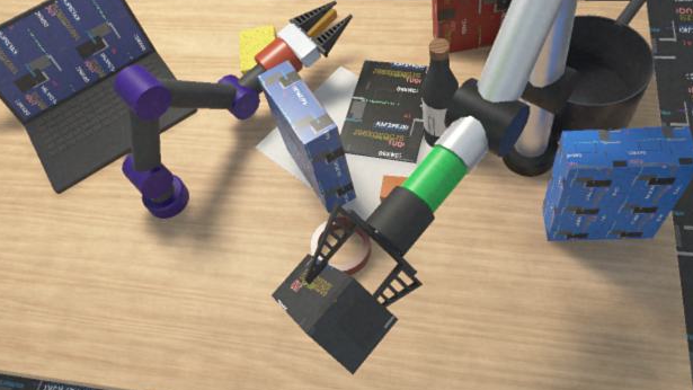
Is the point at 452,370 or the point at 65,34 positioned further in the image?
the point at 65,34

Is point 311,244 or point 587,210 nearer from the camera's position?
point 587,210

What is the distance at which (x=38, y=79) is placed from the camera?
119.9cm

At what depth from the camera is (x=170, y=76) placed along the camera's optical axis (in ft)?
4.065

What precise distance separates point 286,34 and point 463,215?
0.465 meters

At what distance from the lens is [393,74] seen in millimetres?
1154

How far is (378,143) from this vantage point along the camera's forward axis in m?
1.078

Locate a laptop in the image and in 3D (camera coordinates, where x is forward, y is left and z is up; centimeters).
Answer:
(71, 76), at (122.5, 56.3, 24.4)

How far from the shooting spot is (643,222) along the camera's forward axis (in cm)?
88.0

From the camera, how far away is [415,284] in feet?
2.257

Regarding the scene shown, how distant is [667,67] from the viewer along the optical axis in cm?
195.9

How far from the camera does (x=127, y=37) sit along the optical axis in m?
1.241

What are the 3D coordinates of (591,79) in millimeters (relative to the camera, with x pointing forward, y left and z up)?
(1088, -451, 213)

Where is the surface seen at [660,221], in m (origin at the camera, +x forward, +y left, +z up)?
(0.875, -0.464, -0.039)

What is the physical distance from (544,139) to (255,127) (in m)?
0.535

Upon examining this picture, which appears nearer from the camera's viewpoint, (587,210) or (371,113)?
(587,210)

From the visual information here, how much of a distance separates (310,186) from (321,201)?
50 mm

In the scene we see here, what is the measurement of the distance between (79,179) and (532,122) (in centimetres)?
83.0

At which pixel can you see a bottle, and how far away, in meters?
(437,90), 0.934 meters
